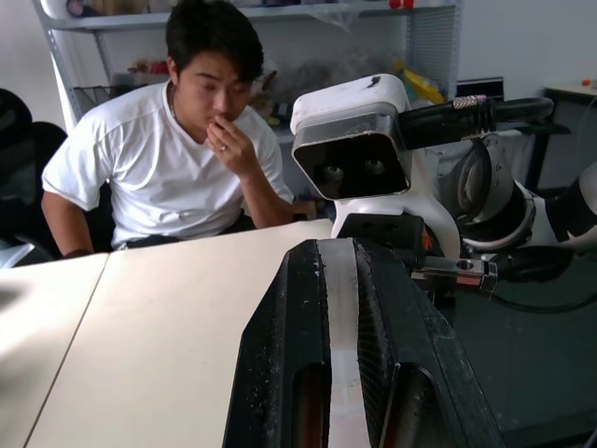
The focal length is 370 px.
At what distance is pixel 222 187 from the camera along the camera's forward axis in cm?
93.8

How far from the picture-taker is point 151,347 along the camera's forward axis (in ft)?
1.33

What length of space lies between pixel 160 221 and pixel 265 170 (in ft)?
0.98

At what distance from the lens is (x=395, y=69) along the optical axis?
5.287 ft

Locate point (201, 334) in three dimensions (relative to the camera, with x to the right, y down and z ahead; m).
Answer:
(-0.111, 0.125, 0.424)

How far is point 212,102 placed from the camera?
75.4 cm

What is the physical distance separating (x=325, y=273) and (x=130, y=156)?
2.779 feet

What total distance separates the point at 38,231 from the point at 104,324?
2.067ft

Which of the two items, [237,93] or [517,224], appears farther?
[237,93]

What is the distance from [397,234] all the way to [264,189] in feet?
2.32

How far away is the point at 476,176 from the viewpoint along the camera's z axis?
0.24 meters

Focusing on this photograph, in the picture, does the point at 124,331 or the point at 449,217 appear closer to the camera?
the point at 449,217

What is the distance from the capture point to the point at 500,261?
0.31m

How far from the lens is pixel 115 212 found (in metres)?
0.95

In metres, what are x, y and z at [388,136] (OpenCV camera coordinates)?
(0.033, -0.032, 0.132)

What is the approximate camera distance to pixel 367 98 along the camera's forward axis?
0.14 metres

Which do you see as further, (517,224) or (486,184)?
(517,224)

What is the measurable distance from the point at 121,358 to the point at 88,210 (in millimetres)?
613

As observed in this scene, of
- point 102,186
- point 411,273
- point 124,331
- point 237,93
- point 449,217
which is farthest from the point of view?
point 102,186

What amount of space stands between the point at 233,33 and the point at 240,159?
9.37 inches

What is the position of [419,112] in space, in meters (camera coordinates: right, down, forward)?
(0.046, -0.042, 0.137)

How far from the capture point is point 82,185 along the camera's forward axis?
837 millimetres

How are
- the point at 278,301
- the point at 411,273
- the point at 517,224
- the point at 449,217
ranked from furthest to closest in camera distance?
the point at 517,224, the point at 449,217, the point at 411,273, the point at 278,301
